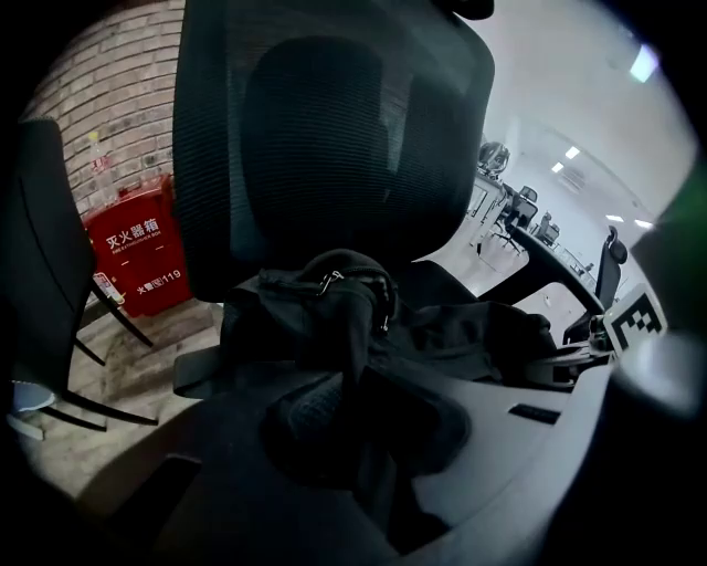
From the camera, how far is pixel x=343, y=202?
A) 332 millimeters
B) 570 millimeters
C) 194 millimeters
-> C
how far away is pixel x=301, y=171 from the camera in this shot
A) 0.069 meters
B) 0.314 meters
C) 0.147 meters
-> C
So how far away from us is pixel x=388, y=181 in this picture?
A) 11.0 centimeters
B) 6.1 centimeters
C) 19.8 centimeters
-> C
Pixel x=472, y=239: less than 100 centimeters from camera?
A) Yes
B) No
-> B
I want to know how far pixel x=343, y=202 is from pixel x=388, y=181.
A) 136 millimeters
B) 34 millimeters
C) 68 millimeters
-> C
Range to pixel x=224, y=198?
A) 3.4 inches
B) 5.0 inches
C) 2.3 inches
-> B
